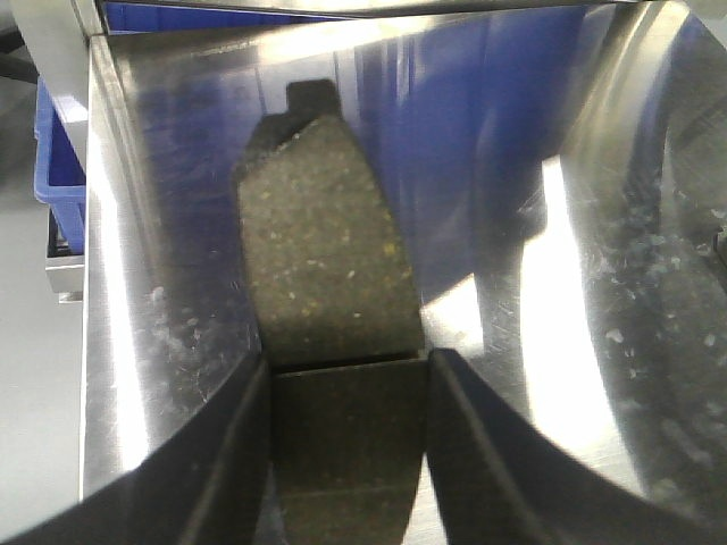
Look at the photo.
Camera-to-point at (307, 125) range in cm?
about 11.3 cm

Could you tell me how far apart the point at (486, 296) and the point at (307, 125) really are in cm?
about 29.3 cm

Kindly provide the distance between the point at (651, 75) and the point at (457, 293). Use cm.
about 32.8 cm

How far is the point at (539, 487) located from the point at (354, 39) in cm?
about 51.4 cm

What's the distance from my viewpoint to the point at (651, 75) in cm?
about 53.7 cm

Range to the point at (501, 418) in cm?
about 8.8 cm

